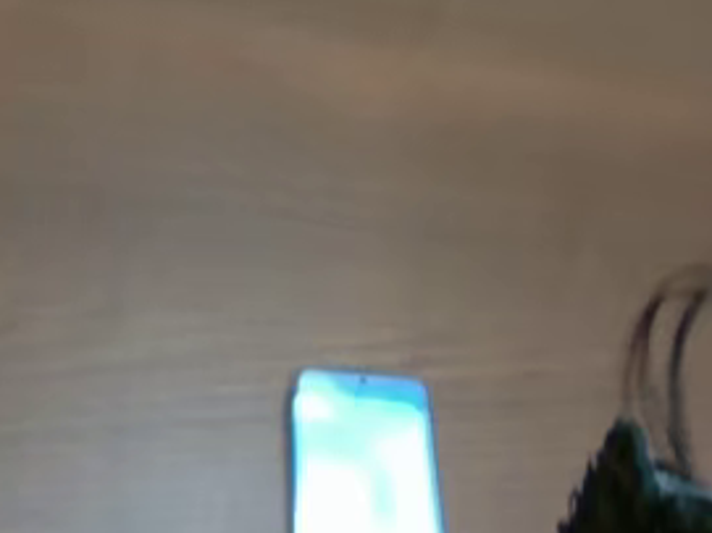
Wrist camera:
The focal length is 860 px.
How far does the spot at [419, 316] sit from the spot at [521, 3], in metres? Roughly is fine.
0.26
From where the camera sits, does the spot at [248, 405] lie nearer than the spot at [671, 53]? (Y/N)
Y
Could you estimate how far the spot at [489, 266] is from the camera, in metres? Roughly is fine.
0.56
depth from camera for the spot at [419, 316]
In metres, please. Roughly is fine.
0.52
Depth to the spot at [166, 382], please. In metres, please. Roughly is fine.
0.45
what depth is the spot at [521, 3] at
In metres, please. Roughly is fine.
0.63
